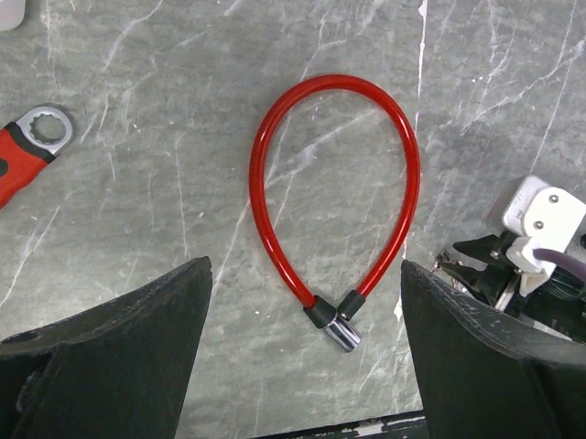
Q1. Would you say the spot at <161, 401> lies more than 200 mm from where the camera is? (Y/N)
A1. N

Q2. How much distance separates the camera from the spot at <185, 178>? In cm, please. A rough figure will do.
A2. 32 cm

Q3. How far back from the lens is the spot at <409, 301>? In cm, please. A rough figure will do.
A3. 13 cm

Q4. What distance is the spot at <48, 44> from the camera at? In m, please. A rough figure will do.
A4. 0.29 m

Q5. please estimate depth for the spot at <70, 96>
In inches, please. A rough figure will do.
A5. 12 in

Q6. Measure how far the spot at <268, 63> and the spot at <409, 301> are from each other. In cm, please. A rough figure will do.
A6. 27 cm

